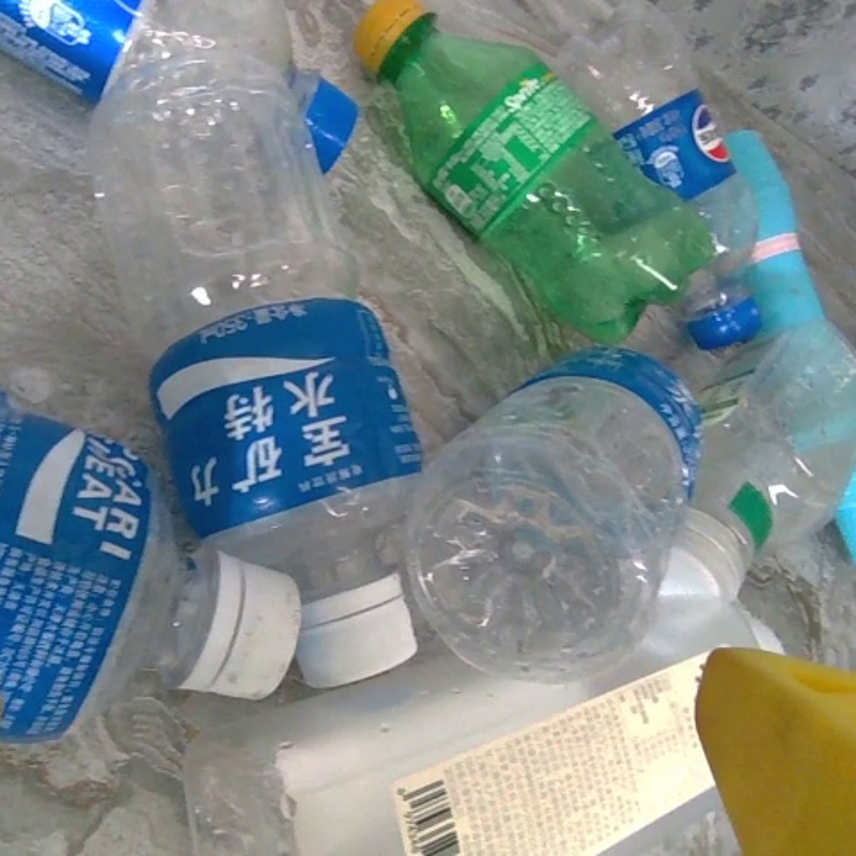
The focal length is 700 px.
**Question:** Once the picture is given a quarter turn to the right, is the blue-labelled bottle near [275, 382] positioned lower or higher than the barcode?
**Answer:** higher

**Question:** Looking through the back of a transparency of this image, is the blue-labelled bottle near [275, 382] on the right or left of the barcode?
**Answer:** right

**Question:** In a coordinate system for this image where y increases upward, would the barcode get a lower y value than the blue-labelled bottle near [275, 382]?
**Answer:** yes

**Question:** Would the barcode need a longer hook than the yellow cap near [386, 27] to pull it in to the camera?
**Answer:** no

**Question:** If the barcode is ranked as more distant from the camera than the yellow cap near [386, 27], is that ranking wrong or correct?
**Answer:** wrong

